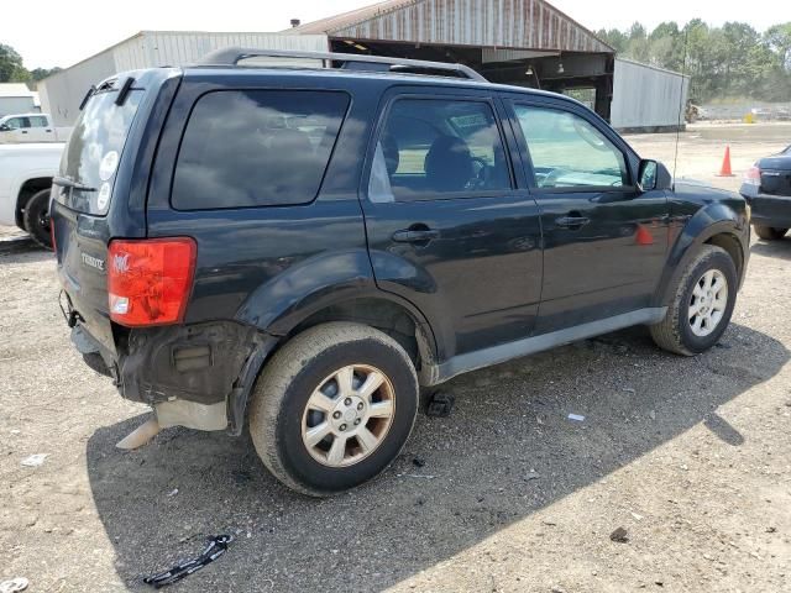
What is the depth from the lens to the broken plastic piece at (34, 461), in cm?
333.2
